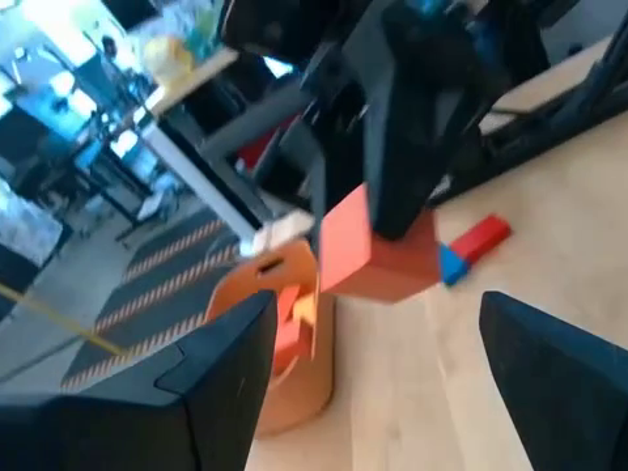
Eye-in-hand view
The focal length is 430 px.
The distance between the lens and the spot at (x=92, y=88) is three thousand seven hundred twenty-eight millimetres.
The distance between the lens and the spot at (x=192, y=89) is two thousand two hundred sixty-six millimetres.
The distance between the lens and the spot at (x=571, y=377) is seventy millimetres.
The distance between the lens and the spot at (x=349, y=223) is one hundred forty-three millimetres.
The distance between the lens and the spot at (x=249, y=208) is two thousand five hundred forty-five millimetres.
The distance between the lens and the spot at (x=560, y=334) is seventy-five millimetres.
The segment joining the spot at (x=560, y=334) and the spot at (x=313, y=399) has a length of three hundred fifty-four millimetres.
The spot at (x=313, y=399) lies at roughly three hundred ninety-nine millimetres from the camera.
